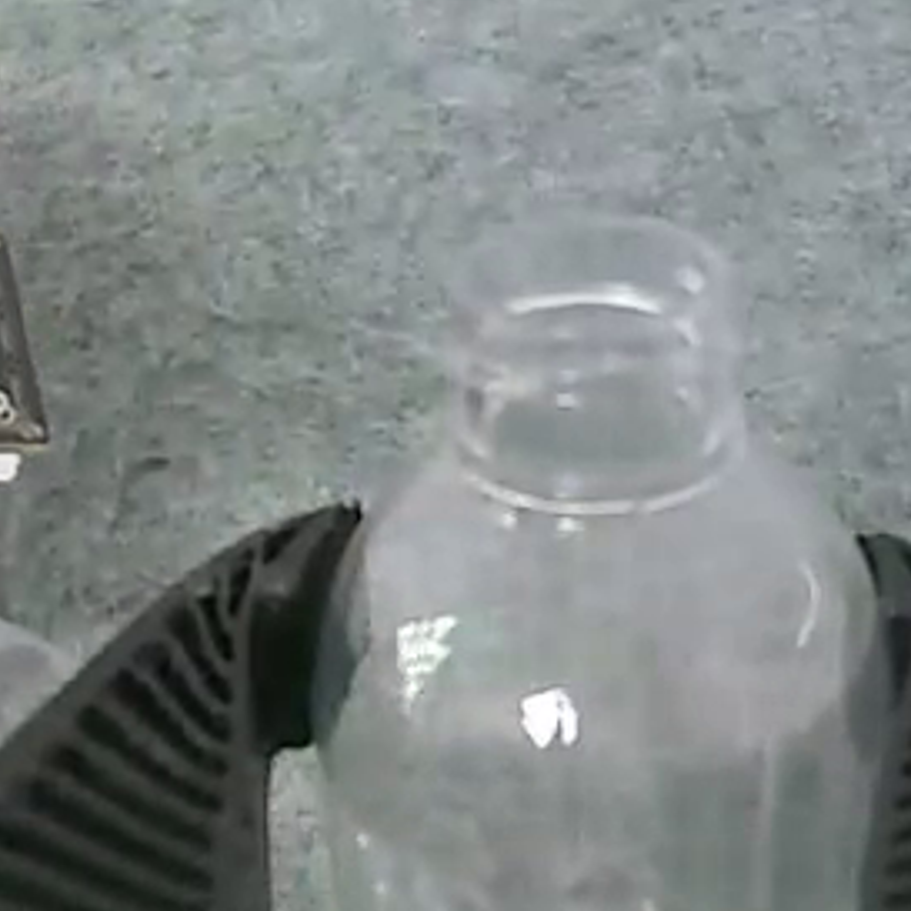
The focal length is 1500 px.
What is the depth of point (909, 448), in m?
0.267
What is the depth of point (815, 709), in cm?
11.3
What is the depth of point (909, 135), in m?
0.315
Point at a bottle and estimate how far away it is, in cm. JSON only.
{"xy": [598, 682], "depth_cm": 11.3}
